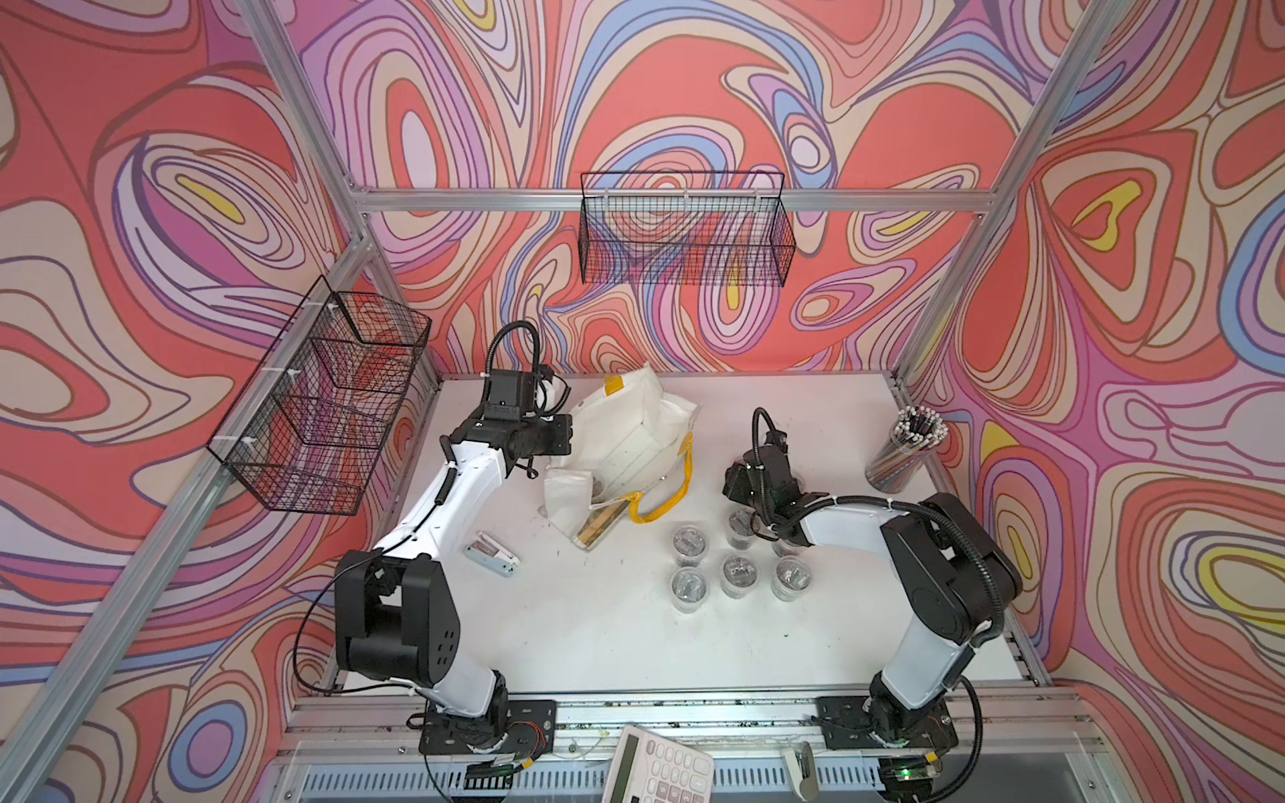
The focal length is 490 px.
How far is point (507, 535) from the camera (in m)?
0.948
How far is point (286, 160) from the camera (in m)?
0.766
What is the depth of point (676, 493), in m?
0.966
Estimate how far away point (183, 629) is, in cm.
58.8
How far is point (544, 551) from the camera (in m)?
0.932
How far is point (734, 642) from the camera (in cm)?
83.3
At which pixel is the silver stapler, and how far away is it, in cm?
(488, 553), 90.5 cm
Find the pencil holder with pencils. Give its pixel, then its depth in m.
(896, 464), 0.953 m
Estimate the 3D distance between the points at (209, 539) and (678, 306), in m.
0.906
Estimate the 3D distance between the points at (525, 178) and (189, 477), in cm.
68.5
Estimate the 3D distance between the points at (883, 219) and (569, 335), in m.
0.707
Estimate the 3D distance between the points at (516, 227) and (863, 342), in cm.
83.8
